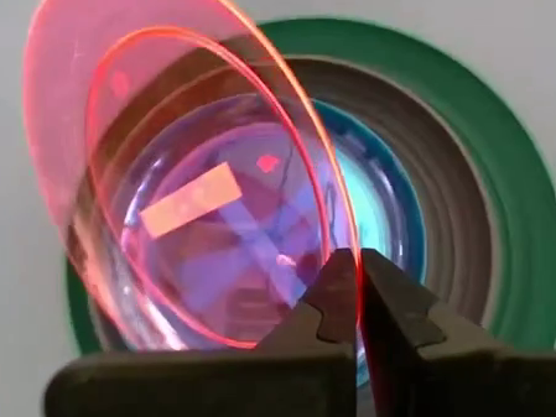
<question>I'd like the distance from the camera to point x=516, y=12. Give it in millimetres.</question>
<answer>approx. 262 mm</answer>
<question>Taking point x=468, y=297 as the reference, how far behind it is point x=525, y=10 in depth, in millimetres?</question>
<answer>approx. 66 mm</answer>
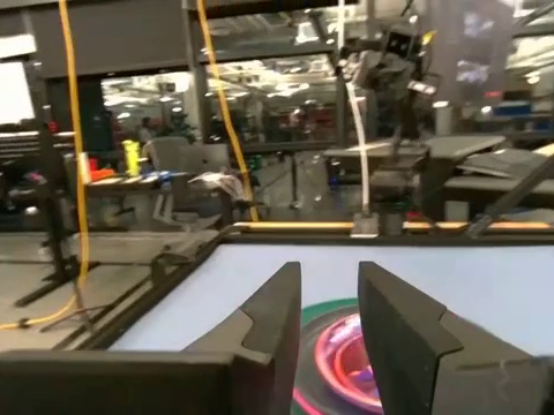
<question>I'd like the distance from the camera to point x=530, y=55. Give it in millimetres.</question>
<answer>approx. 3216 mm</answer>
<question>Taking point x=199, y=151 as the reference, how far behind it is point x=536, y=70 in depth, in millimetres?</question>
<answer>approx. 750 mm</answer>
